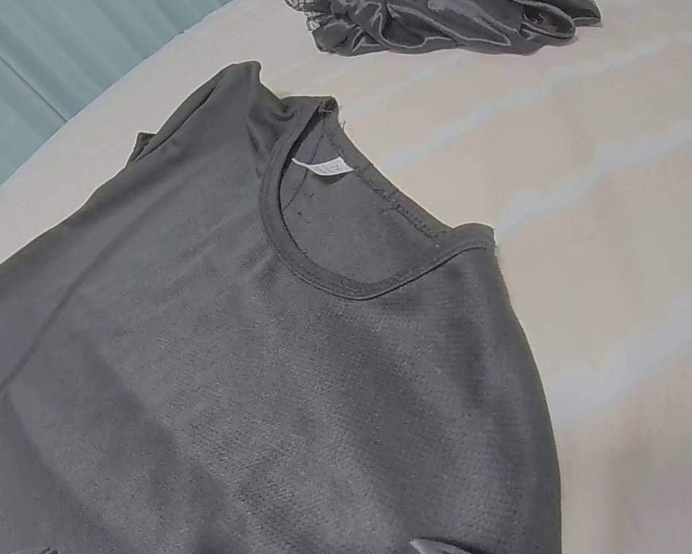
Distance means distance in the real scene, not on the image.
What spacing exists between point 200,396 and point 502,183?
0.172 meters

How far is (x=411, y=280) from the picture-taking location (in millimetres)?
164

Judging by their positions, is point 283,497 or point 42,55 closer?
point 283,497

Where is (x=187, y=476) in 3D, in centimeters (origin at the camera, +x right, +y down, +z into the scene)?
(-5.9, 7.8, 12.6)

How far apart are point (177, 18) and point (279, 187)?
1.483 meters

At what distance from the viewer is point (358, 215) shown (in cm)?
20.1

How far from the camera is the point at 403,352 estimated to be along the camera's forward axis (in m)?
0.140

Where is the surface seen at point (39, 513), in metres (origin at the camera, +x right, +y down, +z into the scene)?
(-0.155, 0.121, 0.129)

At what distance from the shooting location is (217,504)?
11.4cm

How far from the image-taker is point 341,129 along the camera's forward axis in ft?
0.843

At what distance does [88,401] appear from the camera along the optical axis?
174mm

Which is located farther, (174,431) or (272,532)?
(174,431)

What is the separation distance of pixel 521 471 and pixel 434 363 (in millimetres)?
45

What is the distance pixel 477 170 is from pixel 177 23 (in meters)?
1.546

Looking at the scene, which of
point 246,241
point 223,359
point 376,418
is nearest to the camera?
point 376,418

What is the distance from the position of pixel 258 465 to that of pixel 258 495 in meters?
0.011

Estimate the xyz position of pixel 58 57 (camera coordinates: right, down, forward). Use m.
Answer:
(-1.018, -0.935, 1.142)

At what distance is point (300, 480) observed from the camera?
4.54 inches

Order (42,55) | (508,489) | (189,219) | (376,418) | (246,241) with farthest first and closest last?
1. (42,55)
2. (189,219)
3. (246,241)
4. (376,418)
5. (508,489)

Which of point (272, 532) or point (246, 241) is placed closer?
point (272, 532)

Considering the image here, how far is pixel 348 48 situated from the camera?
1.139 ft

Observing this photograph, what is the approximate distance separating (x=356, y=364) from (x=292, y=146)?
0.168 metres

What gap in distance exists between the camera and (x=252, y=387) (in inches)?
5.86
